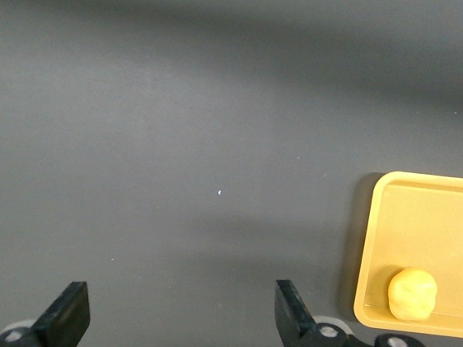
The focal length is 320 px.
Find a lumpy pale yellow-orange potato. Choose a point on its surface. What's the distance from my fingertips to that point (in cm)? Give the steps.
Where the fingertips would meet: pixel (182, 301), depth: about 16.4 cm
Lumpy pale yellow-orange potato: pixel (413, 288), depth: about 50.1 cm
Ahead = object depth - fingertip depth = 50.1 - 16.4 = 33.7 cm
Right of the fingertips: about 34.4 cm
Down from the fingertips: about 10.9 cm
Distance = sqrt(ahead^2 + right^2 + down^2) = sqrt(33.7^2 + 34.4^2 + 10.9^2) = 49.4 cm
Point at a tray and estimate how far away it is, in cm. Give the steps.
Position in the image: (415, 228)
Edges: (407, 330), (424, 174)
Span in the image = sqrt((424 - 407)^2 + (330 - 174)^2) = 157 px
Actual span: about 26.3 cm
Distance = focal length * actual span / span in the image = 320 * 26.3 / 157 = 53.6 cm
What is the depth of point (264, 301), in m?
0.555
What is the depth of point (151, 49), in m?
0.513
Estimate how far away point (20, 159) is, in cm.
53.5
